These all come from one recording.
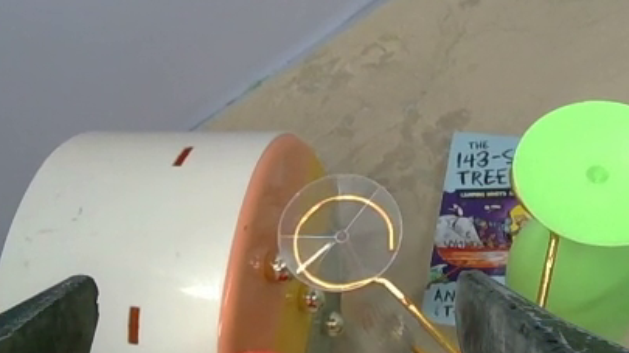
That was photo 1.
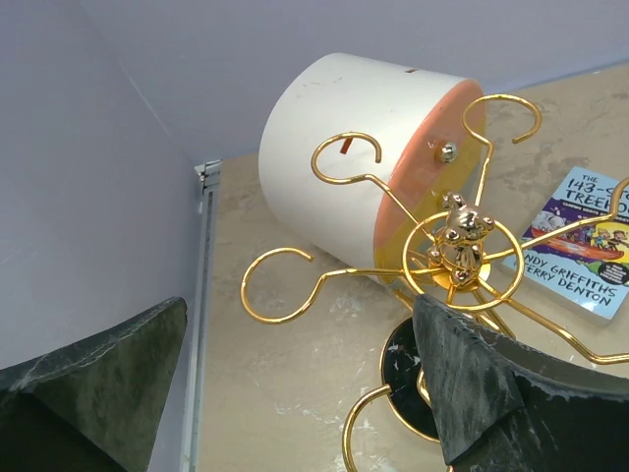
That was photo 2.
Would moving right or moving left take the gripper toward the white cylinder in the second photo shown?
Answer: Right
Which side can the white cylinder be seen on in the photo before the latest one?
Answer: Left
